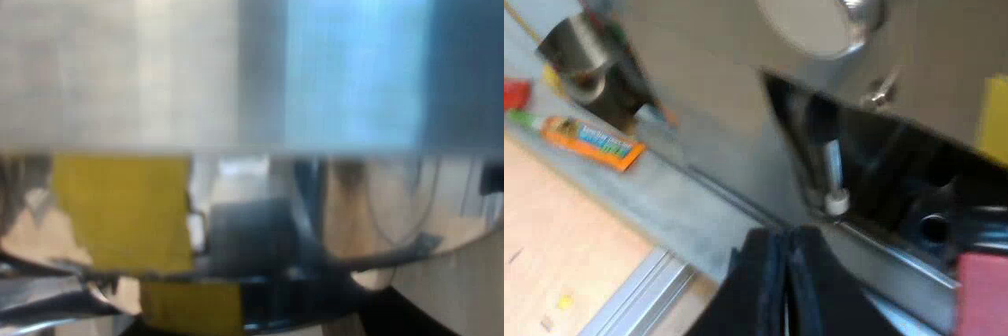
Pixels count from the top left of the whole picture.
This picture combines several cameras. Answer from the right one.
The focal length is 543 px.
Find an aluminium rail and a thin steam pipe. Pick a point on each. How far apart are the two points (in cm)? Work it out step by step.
Aluminium rail: pixel (632, 303), depth ≈ 37.5 cm
Thin steam pipe: pixel (832, 176), depth ≈ 31.1 cm
Difference in the image plane ≈ 15.8 cm
Depth difference = 37.5 − 31.1 = 6.4 cm
Total distance = √(difference in the image plane² + depth difference²) = √(15.8² + 6.4²) = 17.0 cm
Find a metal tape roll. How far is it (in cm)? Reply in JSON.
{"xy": [583, 56], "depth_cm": 43.8}
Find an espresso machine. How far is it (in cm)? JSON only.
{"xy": [717, 100], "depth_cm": 29.4}
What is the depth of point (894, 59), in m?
0.176
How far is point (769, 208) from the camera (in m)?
0.367
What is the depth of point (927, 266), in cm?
33.3
